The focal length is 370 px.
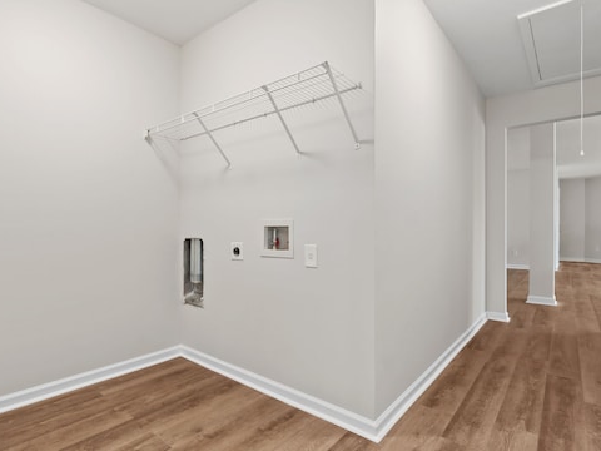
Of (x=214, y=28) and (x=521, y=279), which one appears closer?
(x=214, y=28)

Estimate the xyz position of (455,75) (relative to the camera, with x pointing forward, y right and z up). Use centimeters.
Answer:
(315, 125, 122)

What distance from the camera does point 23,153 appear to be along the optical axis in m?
1.97

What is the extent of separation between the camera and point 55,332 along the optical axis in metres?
2.11

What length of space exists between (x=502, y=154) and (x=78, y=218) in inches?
166

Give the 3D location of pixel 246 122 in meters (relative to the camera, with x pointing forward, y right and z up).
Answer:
(2.45, -0.37, 0.69)

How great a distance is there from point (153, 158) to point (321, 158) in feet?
4.46

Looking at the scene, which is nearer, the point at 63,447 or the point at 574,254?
the point at 63,447

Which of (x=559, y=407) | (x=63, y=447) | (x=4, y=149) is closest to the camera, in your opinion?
(x=63, y=447)

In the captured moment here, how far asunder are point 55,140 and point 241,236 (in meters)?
1.29

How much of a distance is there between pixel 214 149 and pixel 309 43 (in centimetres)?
98

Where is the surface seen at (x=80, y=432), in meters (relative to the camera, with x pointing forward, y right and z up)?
(1.74, -1.10, -1.04)

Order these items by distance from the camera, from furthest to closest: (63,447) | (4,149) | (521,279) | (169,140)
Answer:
(521,279) → (169,140) → (4,149) → (63,447)

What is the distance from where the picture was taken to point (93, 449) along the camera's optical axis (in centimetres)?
163

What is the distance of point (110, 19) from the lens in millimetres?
2399

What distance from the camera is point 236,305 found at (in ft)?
8.26

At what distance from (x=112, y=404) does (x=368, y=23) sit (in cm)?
249

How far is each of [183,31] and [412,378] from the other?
287cm

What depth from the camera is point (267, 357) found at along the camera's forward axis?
2.32 m

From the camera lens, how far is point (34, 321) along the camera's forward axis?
2020 millimetres

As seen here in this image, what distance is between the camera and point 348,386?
6.40ft

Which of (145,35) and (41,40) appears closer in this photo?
(41,40)

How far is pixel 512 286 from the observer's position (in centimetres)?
685
